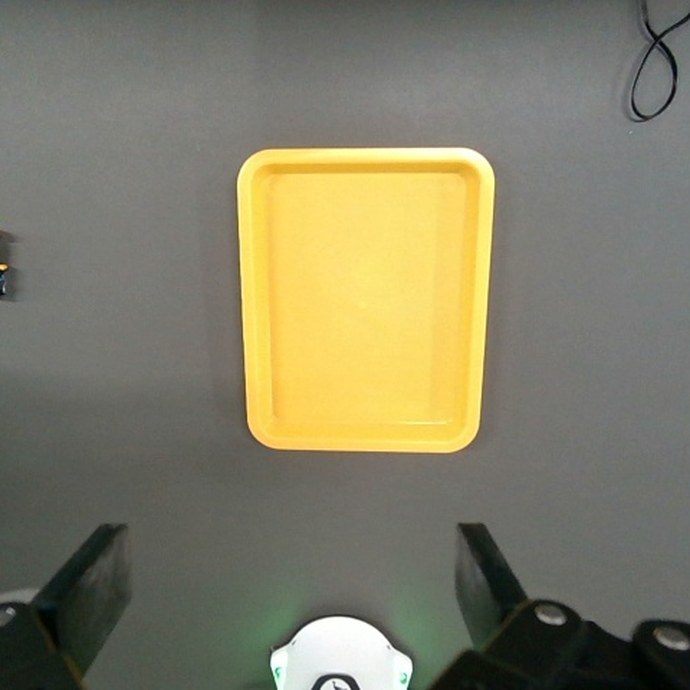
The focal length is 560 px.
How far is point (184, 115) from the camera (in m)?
0.598
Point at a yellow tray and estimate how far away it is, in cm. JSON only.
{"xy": [367, 240], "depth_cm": 61.2}
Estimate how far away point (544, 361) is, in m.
0.633
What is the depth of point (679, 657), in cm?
9.0
